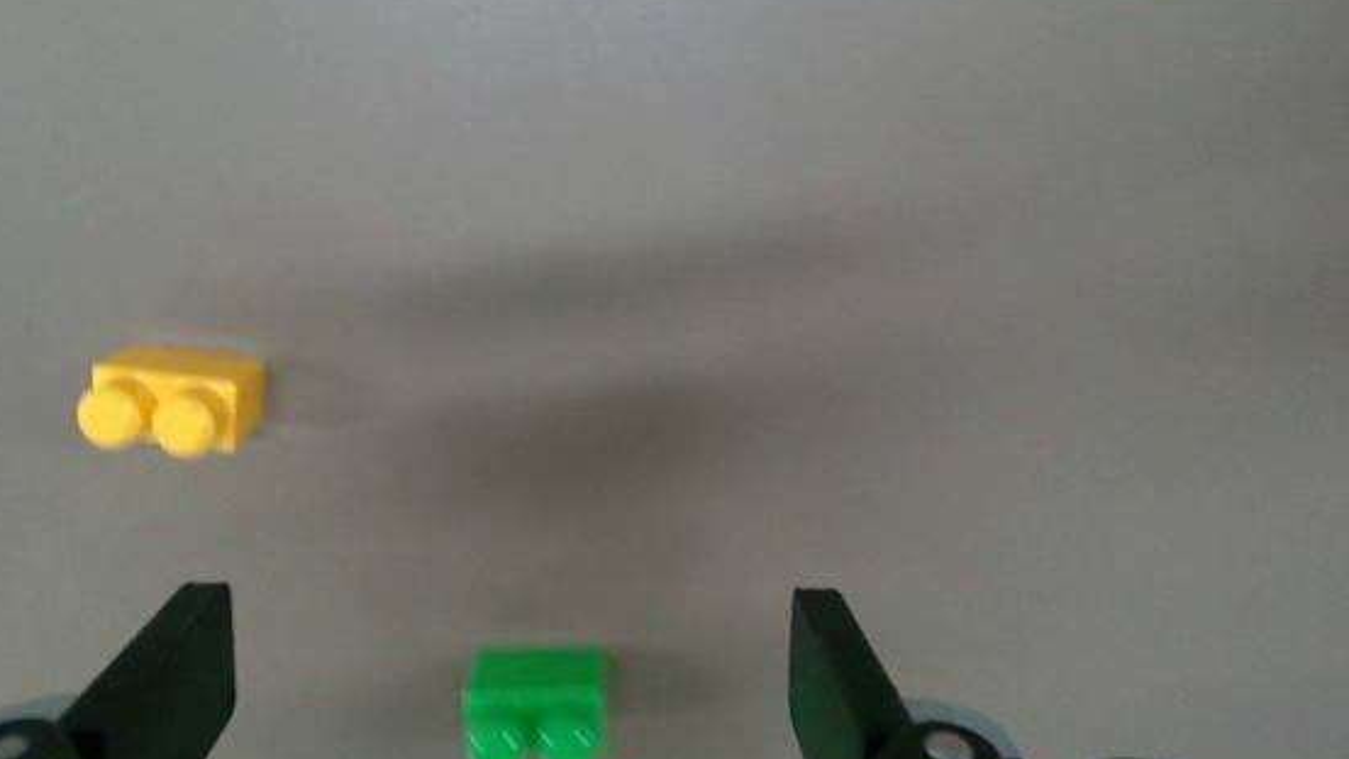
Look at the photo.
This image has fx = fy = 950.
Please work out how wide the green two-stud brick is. about 1.8 inches
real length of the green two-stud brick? about 2.5 inches
